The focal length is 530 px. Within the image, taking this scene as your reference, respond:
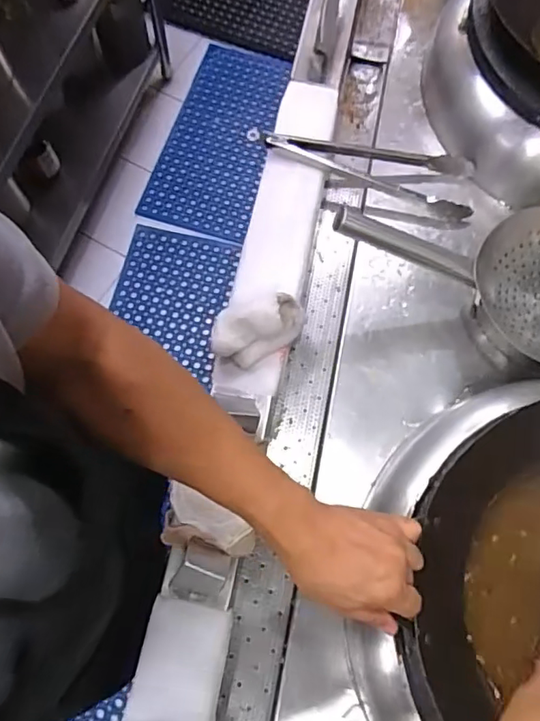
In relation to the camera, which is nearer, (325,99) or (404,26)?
(325,99)

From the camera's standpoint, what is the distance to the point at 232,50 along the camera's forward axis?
196.4cm

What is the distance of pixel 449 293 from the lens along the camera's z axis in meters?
0.79

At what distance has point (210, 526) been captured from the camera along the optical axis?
0.63 metres

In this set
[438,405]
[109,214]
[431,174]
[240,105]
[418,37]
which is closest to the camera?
[438,405]

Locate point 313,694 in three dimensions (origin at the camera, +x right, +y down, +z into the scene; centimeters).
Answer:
(5.5, 42.0, 67.0)

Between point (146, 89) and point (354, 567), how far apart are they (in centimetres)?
191.1

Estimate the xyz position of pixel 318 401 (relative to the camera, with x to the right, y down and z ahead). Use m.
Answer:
(0.068, 0.058, 0.744)

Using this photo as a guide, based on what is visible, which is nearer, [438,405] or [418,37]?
[438,405]

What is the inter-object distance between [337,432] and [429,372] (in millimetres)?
158

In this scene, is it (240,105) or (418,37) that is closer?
(418,37)

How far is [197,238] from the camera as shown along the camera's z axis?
1.70m

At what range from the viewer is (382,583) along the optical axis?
0.43 meters

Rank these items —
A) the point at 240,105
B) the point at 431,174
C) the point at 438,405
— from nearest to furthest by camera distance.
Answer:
1. the point at 438,405
2. the point at 431,174
3. the point at 240,105

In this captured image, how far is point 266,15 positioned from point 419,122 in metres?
1.48

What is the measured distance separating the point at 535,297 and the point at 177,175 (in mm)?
1354

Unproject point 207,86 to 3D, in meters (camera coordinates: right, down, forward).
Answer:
(-0.231, -1.013, 1.969)

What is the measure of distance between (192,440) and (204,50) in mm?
2007

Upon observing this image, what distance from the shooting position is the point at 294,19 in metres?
2.02

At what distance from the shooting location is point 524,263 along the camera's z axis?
769 millimetres

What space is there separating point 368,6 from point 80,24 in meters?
0.81

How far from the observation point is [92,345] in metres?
0.38

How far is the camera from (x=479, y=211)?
0.85 m
